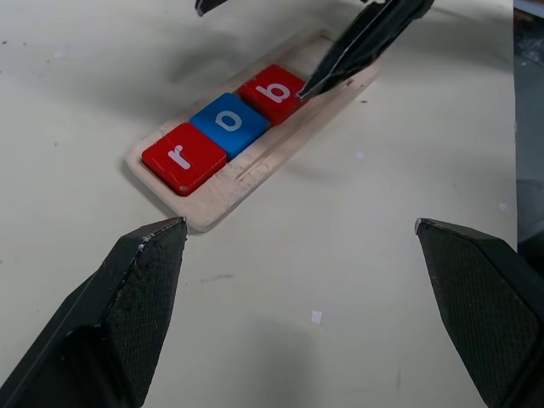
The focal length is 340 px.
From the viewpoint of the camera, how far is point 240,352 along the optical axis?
137 mm

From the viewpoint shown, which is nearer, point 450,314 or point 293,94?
point 450,314

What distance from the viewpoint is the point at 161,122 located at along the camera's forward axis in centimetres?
18.5

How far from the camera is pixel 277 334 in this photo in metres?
0.143

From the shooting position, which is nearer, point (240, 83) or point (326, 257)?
point (326, 257)

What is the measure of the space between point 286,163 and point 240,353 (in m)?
0.098

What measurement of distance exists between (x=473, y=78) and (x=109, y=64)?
0.802 ft

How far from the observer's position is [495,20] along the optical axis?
0.900 feet

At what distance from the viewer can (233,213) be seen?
0.547 ft

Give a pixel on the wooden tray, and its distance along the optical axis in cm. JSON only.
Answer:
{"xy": [247, 182], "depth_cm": 17.6}

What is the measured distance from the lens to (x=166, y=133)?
0.181 m

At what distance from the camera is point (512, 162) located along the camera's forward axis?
206mm

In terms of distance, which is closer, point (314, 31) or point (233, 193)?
point (233, 193)

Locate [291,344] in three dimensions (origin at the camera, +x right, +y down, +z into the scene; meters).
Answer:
(0.008, 0.059, 0.142)

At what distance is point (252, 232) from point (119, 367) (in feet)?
0.346

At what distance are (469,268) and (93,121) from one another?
0.607ft

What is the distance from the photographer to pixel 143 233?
0.080 metres

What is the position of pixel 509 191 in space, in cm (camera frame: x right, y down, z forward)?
(13.9, -0.8, 19.5)
